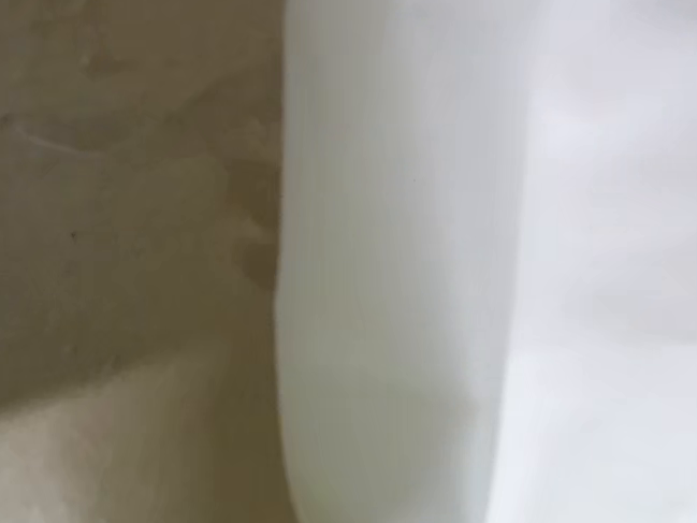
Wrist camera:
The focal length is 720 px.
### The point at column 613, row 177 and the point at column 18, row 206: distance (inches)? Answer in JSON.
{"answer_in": 3.2}

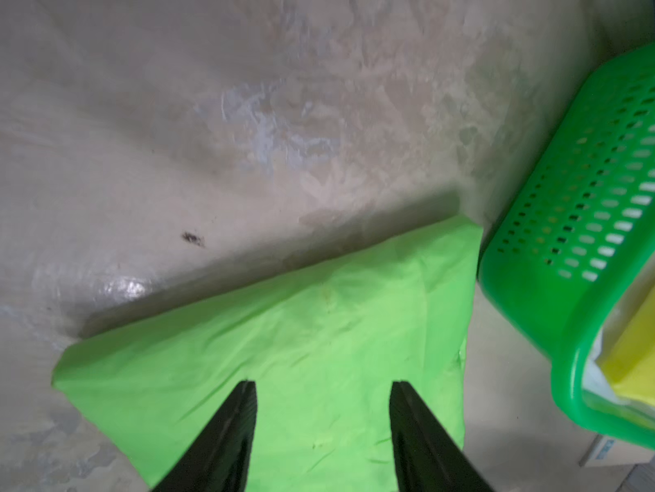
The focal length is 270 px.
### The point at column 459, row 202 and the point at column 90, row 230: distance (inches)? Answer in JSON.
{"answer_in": 9.1}

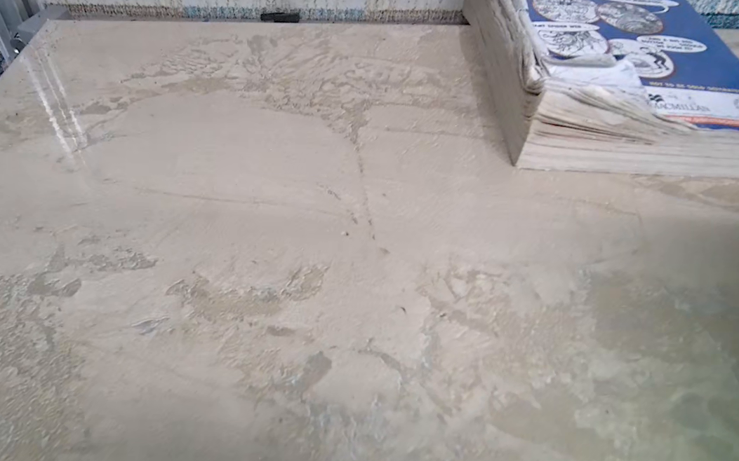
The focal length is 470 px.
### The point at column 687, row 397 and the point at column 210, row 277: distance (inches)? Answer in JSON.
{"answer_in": 7.8}

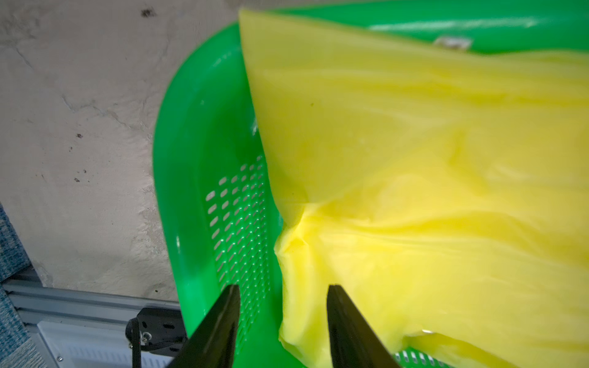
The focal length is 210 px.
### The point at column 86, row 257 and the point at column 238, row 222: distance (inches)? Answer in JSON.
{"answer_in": 9.9}

